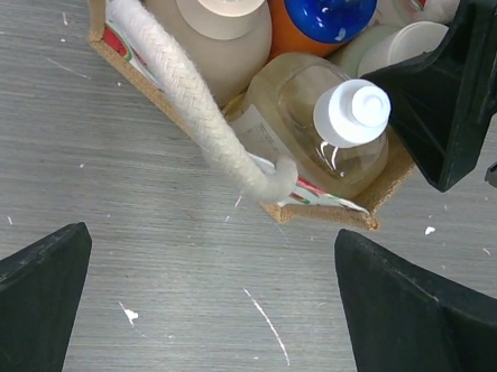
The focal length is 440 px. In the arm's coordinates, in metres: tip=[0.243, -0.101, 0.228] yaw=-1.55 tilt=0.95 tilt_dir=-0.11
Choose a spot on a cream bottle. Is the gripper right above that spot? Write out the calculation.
Cream bottle: pixel (301, 111)
Spot straight below the gripper: (165, 221)
Gap right in the image ≈ 0.056 m
Gap up in the image ≈ 0.061 m
Image right, in the arm's axes = (cos(yaw), sin(yaw)) = (cos(-1.55), sin(-1.55)) = (0.021, -1.000)
Image up, in the arm's axes = (-sin(yaw), cos(yaw)) = (1.000, 0.021)
Move = gap right × image right + gap up × image up = 0.056 × (0.021, -1.000) + 0.061 × (1.000, 0.021) = (0.062, -0.055) m
Goal = tip + move = (0.243, -0.101) + (0.062, -0.055) = (0.305, -0.156) m
Distance to move = √(0.062² + (-0.055)²) = 0.083 m
Lined up (within 0.02 m)? 0.083 ≥ 0.02, so no
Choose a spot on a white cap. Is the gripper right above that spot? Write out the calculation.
White cap: pixel (350, 114)
Spot straight below the gripper: (165, 221)
Gap right in the image ≈ 0.068 m
Gap up in the image ≈ 0.053 m
Image right, in the arm's axes = (cos(yaw), sin(yaw)) = (cos(-1.55), sin(-1.55)) = (0.021, -1.000)
Image up, in the arm's axes = (-sin(yaw), cos(yaw)) = (1.000, 0.021)
Move = gap right × image right + gap up × image up = 0.068 × (0.021, -1.000) + 0.053 × (1.000, 0.021) = (0.054, -0.067) m
Goal = tip + move = (0.243, -0.101) + (0.054, -0.067) = (0.297, -0.168) m
Distance to move = √(0.054² + (-0.067)²) = 0.086 m
Lined up (within 0.02 m)? 0.086 ≥ 0.02, so no
